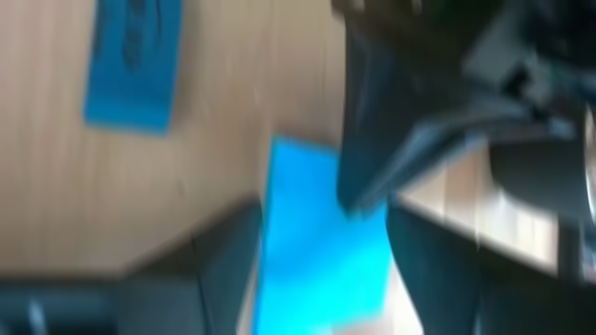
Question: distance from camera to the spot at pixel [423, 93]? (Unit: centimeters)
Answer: Approx. 8.6 cm.

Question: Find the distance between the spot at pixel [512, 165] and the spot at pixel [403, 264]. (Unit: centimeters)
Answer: Approx. 19.9 cm.

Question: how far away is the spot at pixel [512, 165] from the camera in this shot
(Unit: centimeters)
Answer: Approx. 23.5 cm.

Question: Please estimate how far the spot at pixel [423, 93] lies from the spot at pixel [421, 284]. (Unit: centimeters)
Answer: Approx. 5.3 cm.

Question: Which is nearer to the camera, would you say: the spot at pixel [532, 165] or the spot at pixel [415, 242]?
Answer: The spot at pixel [415, 242].

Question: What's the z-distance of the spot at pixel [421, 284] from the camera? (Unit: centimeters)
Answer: Approx. 8.2 cm.

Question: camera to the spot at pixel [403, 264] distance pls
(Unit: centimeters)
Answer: Approx. 9.3 cm.

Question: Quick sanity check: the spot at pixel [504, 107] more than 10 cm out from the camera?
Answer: No.

